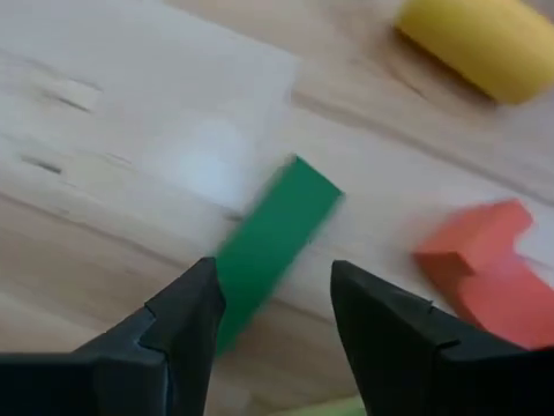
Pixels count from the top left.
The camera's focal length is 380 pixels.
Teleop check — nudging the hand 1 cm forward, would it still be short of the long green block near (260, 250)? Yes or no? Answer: yes
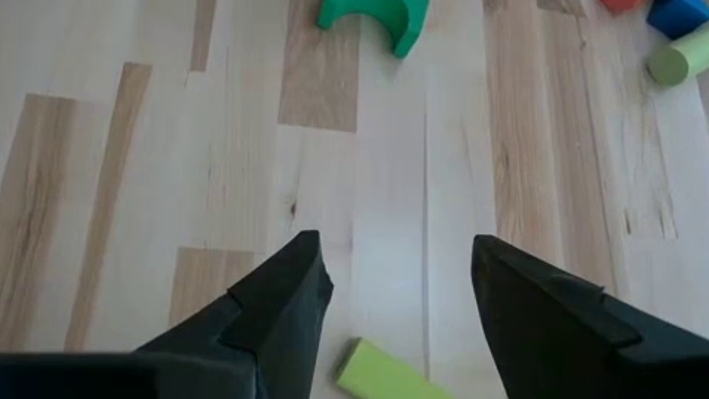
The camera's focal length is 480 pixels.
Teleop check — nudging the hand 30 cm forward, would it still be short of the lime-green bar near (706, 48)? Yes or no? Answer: no
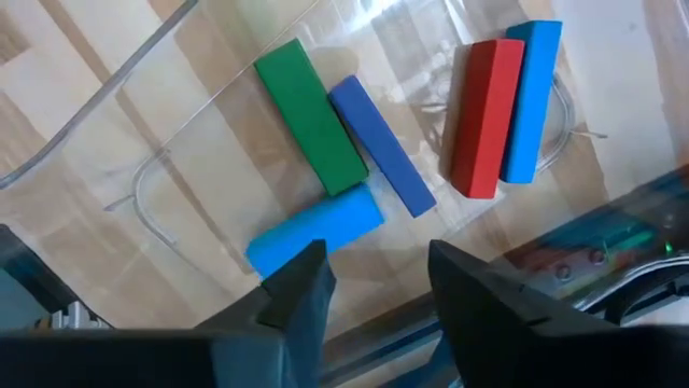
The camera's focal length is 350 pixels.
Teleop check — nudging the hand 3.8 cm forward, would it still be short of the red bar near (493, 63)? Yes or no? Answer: yes
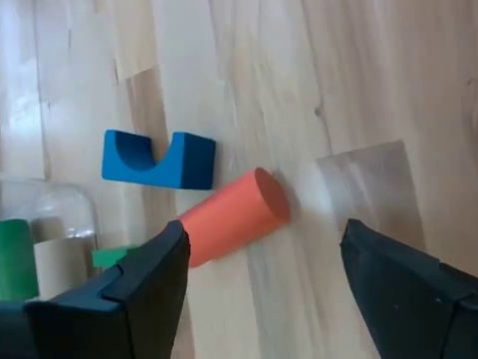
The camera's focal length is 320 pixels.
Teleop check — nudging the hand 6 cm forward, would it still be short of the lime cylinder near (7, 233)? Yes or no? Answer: yes
